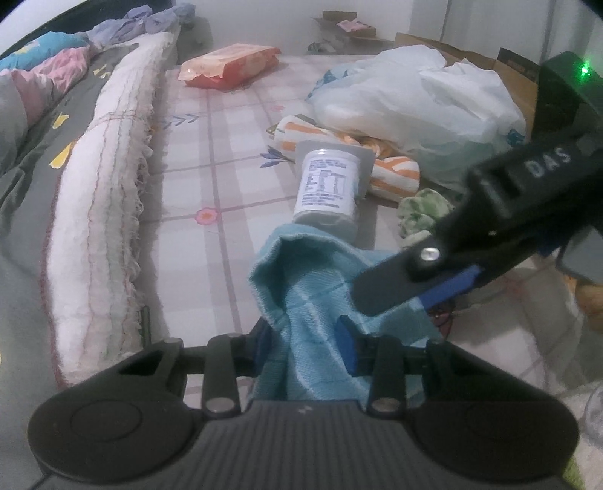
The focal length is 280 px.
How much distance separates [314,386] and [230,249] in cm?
12.2

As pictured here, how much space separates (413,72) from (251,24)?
1.804 metres

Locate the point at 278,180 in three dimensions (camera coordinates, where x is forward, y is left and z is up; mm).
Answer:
(259, 27, 71)

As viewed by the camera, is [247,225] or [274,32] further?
[274,32]

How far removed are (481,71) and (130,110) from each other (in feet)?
1.250

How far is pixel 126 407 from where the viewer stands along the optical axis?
1.95 inches

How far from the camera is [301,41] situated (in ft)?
4.984

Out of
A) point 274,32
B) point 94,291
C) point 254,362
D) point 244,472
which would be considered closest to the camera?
point 244,472

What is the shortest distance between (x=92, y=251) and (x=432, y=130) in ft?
0.861

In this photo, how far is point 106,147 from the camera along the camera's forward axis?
19.4cm

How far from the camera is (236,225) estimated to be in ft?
0.728

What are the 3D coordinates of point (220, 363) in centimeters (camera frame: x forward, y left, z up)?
(8.0, 2.7, -3.4)

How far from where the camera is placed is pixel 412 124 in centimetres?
19.5

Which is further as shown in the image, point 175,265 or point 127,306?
point 175,265

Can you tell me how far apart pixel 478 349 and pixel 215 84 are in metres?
0.506

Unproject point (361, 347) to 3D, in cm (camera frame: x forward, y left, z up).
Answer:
(9.8, -2.0, -3.4)

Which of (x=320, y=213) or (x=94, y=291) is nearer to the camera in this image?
(x=94, y=291)

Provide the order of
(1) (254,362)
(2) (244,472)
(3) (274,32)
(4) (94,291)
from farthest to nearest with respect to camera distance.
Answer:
(3) (274,32) → (4) (94,291) → (1) (254,362) → (2) (244,472)

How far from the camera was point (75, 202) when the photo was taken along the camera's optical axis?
5.90 inches

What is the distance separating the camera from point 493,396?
54 mm

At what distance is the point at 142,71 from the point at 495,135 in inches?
20.42

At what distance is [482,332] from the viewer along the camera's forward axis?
17.4 cm

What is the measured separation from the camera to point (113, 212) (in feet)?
0.553
